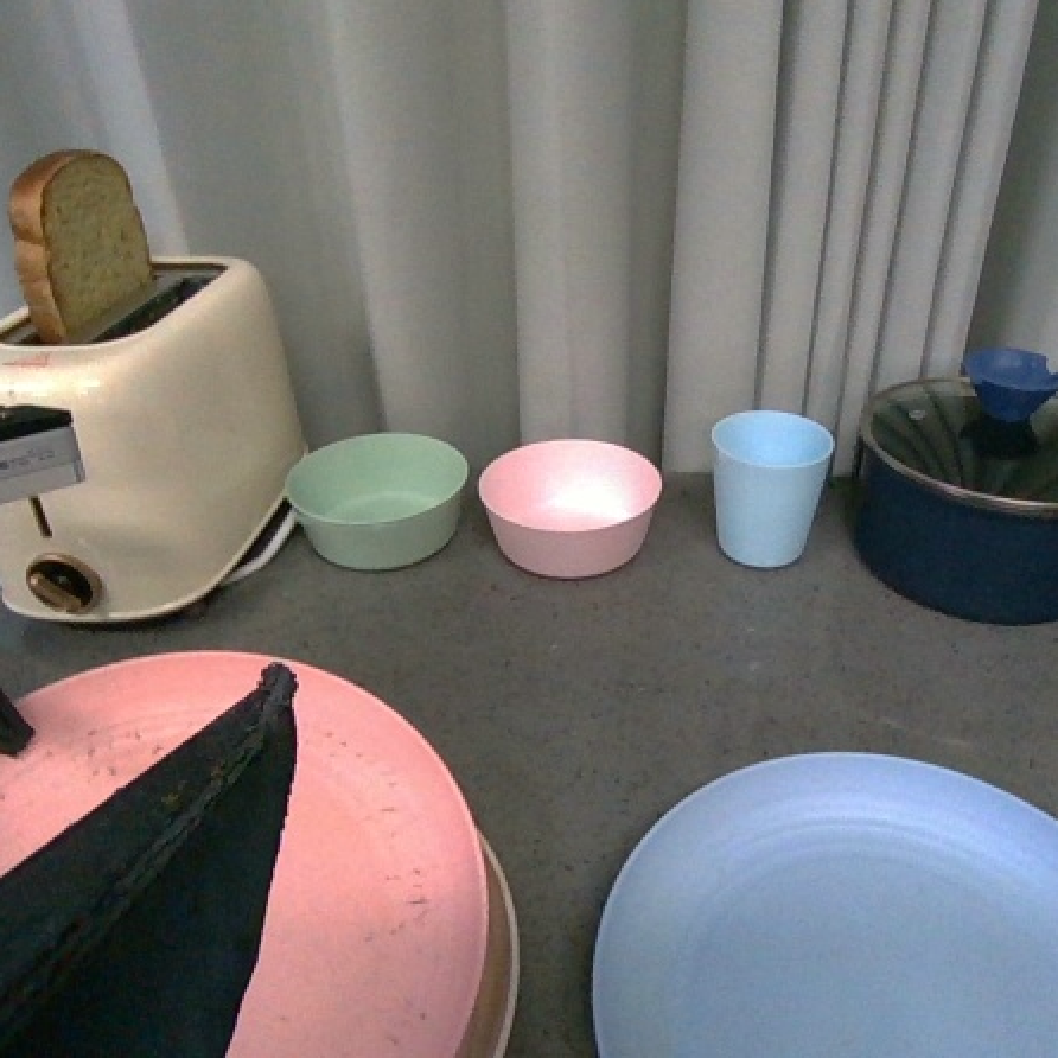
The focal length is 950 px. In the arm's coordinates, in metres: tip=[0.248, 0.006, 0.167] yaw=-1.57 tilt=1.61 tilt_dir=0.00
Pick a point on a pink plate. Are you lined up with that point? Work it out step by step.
Pink plate: pixel (373, 952)
Going straight down, the gripper lands: below the image
Offset right in the image ≈ -0.098 m
Offset up in the image ≈ 0.146 m
Image right, in the arm's axes = (cos(yaw), sin(yaw)) = (cos(-1.57), sin(-1.57)) = (0.001, -1.000)
Image up, in the arm's axes = (-sin(yaw), cos(yaw)) = (1.000, 0.001)
Move = offset right * image right + offset up * image up = -0.098 * (0.001, -1.000) + 0.146 * (1.000, 0.001) = (0.146, 0.098) m
New position = tip + move = (0.248, 0.006) + (0.146, 0.098) = (0.394, 0.104) m
Distance to move = sqrt(0.146^2 + 0.098^2) = 0.176 m
Lined up (within 0.02 m)? 0.176 >= 0.02, so no
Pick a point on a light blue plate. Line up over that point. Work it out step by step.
Light blue plate: pixel (874, 904)
Going straight down, the gripper lands: below the image
Offset right in the image ≈ 0.096 m
Offset up in the image ≈ 0.188 m
Image right, in the arm's axes = (cos(yaw), sin(yaw)) = (cos(-1.57), sin(-1.57)) = (0.001, -1.000)
Image up, in the arm's axes = (-sin(yaw), cos(yaw)) = (1.000, 0.001)
Move = offset right * image right + offset up * image up = 0.096 * (0.001, -1.000) + 0.188 * (1.000, 0.001) = (0.188, -0.096) m
New position = tip + move = (0.248, 0.006) + (0.188, -0.096) = (0.436, -0.090) m
Distance to move = sqrt(0.188^2 + (-0.096)^2) = 0.211 m
Already lined up (within 0.02 m)? 0.211 >= 0.02, so no
